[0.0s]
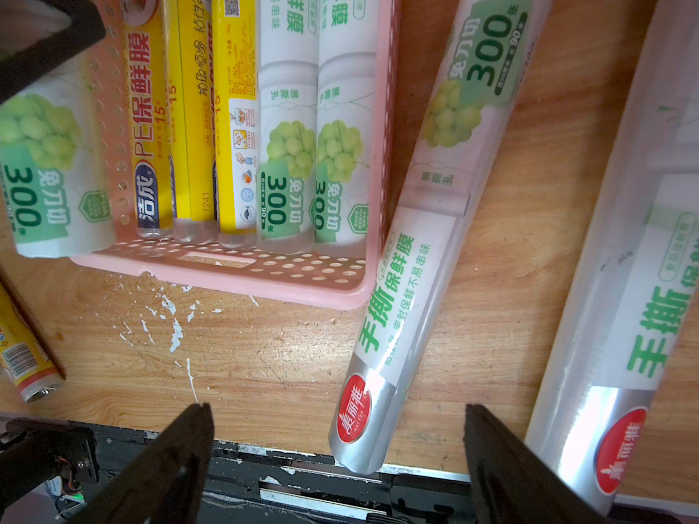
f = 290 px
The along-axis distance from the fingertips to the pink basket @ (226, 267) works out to 4.3 inches.
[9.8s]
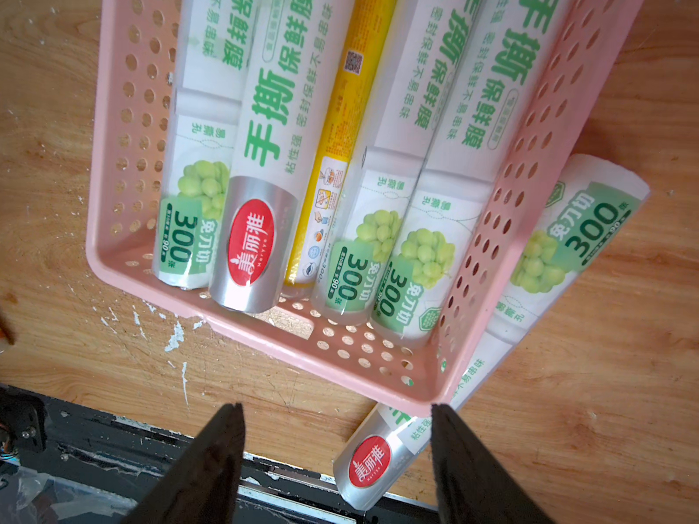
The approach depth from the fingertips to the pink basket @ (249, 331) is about 3.4 inches.
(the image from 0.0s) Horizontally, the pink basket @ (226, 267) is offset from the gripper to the left.
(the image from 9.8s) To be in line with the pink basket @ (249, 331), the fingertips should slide 2.4 inches left.
